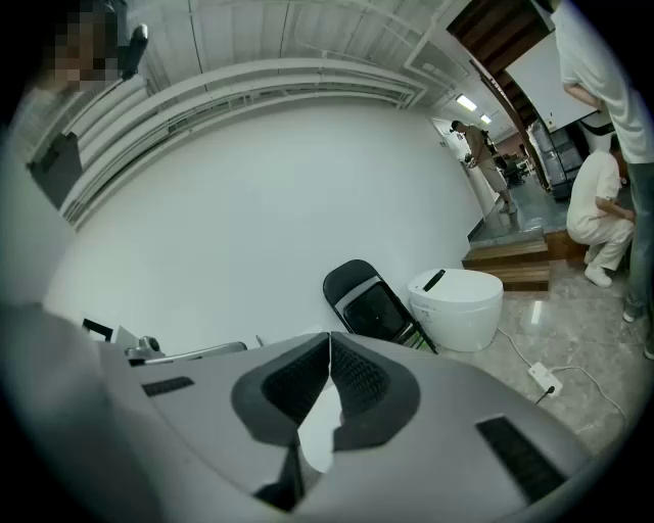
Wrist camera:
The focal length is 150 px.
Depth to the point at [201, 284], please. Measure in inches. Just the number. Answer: 34.6
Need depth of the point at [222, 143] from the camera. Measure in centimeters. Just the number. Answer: 100.2
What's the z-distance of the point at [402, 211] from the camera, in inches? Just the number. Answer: 54.8
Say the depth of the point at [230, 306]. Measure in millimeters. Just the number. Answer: 916
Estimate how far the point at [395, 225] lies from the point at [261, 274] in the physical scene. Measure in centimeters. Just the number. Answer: 121.1
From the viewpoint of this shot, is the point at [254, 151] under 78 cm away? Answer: Nope
